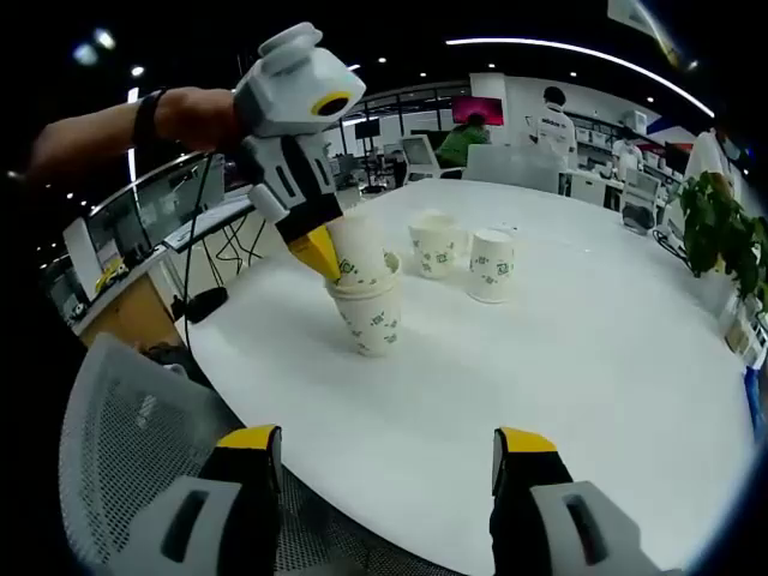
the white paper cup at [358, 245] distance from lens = 18.8 centimeters
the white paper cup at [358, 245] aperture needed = 3.7 centimeters
